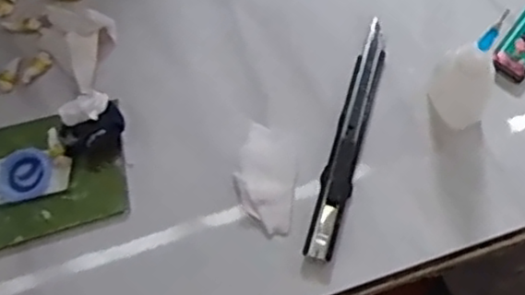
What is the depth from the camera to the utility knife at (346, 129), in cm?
36.2
